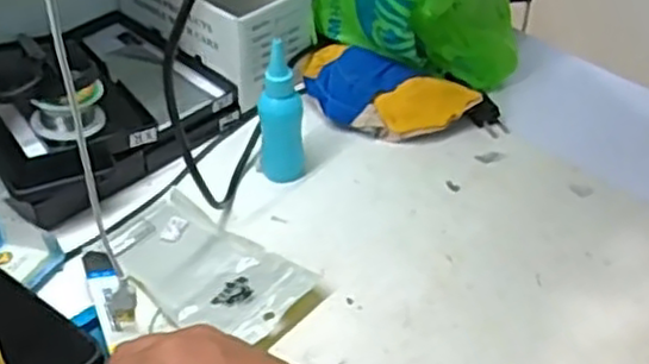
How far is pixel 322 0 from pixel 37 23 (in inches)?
10.23

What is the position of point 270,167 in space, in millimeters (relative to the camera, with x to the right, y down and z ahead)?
(-43, -13, 665)

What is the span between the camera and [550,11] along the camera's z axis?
5.745 feet

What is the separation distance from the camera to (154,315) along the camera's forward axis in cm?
55.8

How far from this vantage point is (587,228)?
613mm

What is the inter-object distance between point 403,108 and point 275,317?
0.246 meters

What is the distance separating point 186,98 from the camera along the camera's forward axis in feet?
2.411

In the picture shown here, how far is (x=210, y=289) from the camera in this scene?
1.891ft

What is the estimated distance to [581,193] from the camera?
0.648 m

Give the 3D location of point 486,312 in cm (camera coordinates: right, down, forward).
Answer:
(11.4, 9.1, 56.3)

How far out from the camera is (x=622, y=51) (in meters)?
1.652

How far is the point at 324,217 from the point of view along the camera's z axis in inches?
25.17

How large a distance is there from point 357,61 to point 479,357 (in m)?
0.323

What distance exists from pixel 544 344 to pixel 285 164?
248mm

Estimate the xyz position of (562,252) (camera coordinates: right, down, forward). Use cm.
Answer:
(17.9, 5.3, 60.1)

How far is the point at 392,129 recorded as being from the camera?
0.700 metres

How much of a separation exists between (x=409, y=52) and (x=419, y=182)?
121 mm
